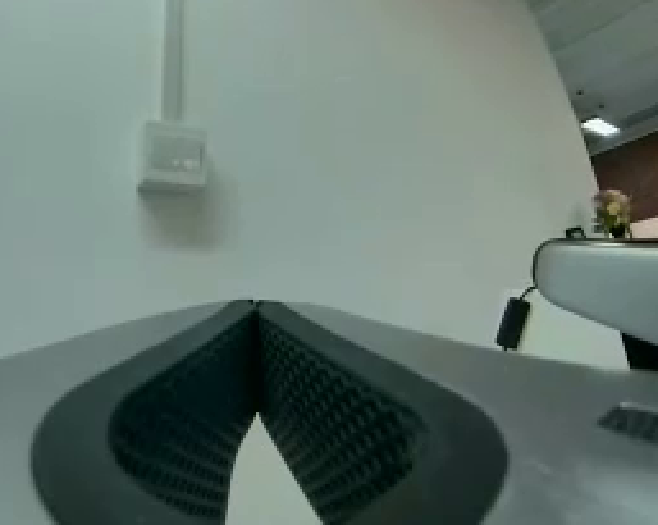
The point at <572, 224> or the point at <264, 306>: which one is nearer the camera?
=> point at <264, 306>
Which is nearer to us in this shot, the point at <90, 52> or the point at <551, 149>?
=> point at <90, 52>
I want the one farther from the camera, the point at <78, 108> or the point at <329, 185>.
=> point at <329, 185>
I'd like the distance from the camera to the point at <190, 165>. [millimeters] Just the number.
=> 445
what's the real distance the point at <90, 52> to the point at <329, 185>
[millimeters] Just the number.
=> 423
